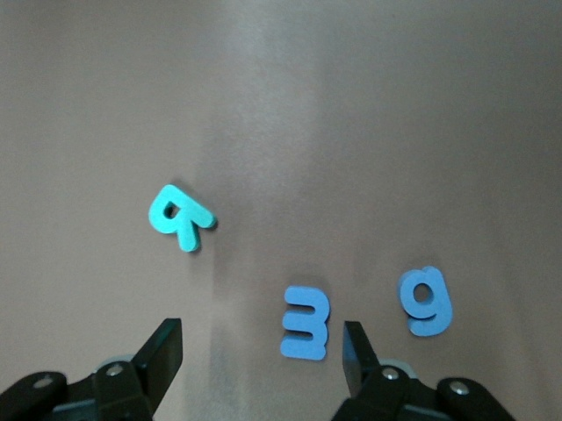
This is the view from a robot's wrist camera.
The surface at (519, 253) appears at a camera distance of 0.175m.
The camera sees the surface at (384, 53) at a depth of 0.186m.
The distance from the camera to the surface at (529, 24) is 0.179m.
